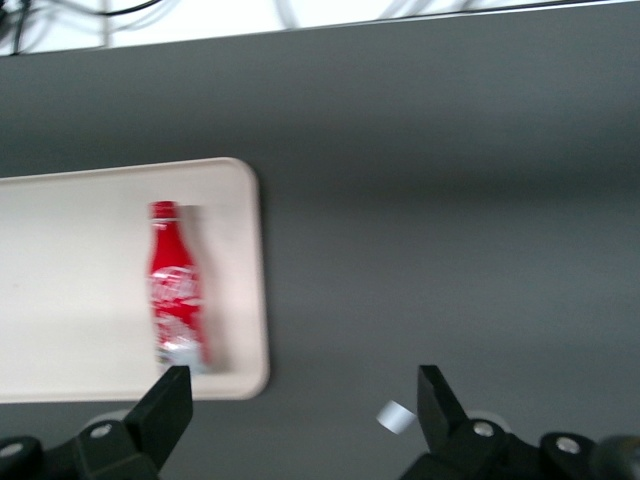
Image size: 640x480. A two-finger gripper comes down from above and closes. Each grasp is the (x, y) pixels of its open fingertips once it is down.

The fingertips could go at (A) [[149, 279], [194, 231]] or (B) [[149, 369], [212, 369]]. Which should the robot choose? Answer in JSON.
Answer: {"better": "A", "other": "slips"}

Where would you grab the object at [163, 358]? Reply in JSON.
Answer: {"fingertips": [[146, 297], [216, 294]]}

